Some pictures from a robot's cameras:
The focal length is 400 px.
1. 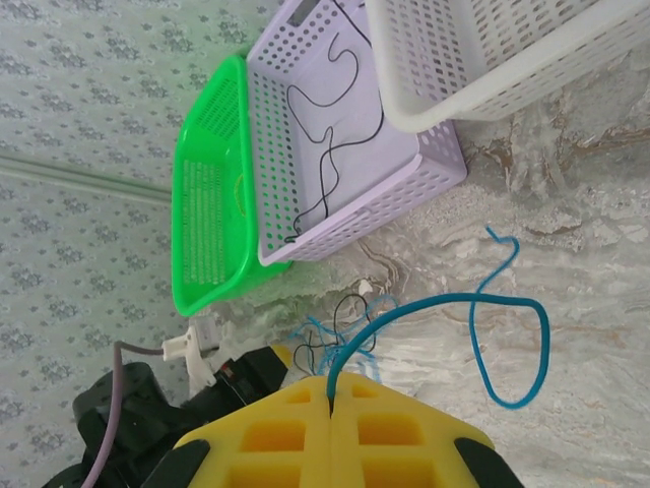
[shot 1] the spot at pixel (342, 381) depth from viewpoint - 3.4 inches
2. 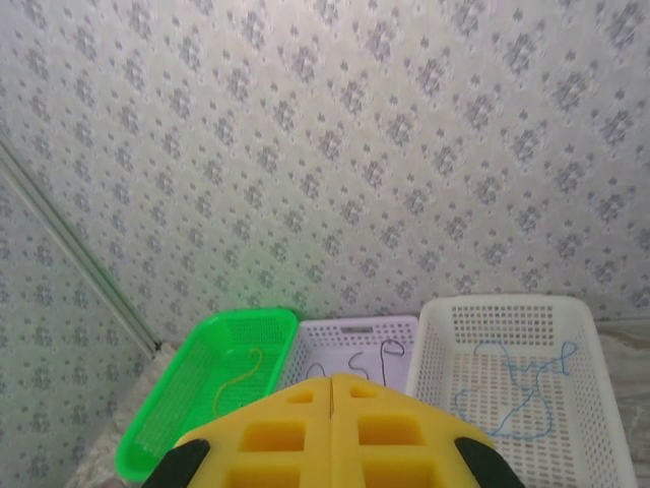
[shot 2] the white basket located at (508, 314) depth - 27.2 inches
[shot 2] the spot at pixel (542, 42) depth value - 20.0 inches
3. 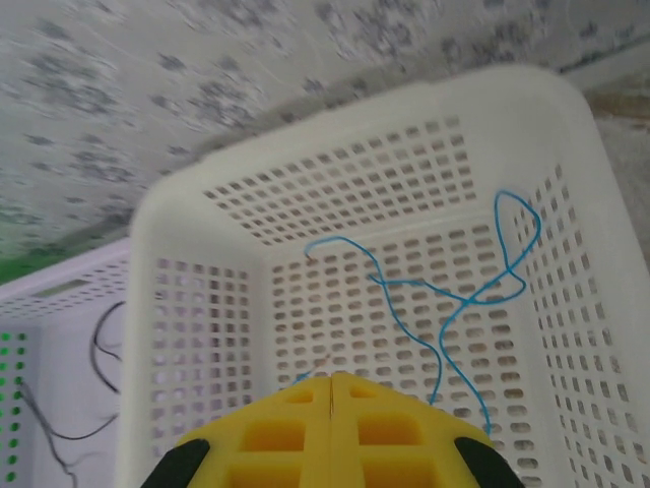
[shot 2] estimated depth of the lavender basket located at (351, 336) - 32.0 inches
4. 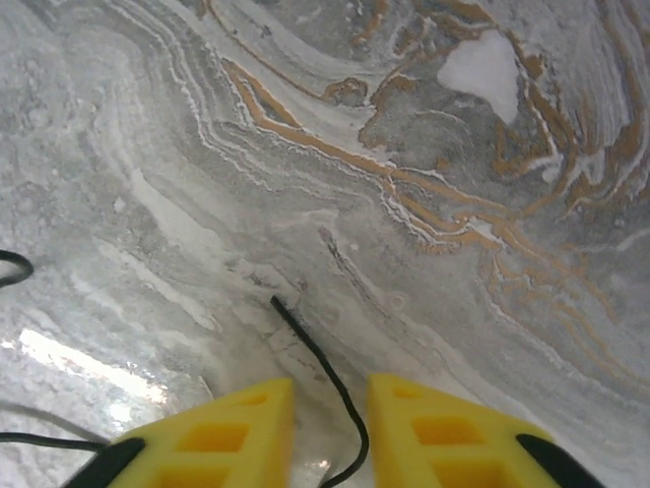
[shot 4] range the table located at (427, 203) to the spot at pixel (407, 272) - 0.7 inches
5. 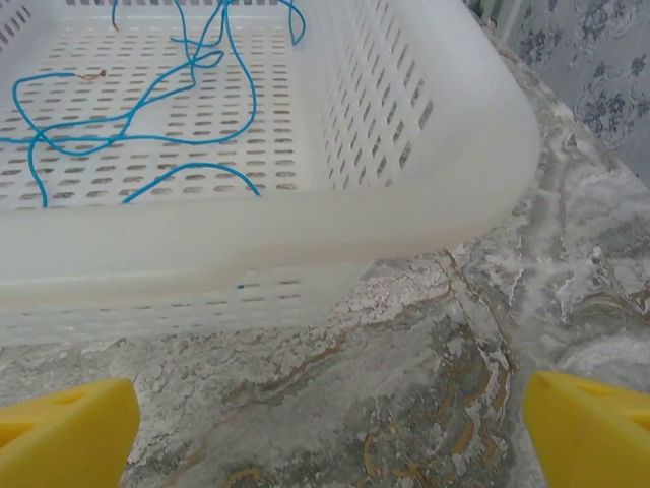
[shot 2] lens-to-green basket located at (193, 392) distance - 33.3 inches
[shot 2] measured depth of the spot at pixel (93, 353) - 37.1 inches
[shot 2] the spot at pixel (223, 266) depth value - 34.3 inches
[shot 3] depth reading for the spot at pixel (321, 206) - 10.8 inches
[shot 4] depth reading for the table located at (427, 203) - 3.7 inches
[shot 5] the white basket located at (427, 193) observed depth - 2.6 inches
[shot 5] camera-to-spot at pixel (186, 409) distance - 5.6 inches
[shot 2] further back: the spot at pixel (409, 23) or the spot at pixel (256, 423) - The spot at pixel (409, 23)
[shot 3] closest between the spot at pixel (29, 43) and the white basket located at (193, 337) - The spot at pixel (29, 43)
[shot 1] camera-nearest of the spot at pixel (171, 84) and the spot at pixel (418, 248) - The spot at pixel (418, 248)
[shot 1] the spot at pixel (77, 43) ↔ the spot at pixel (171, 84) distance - 5.7 inches
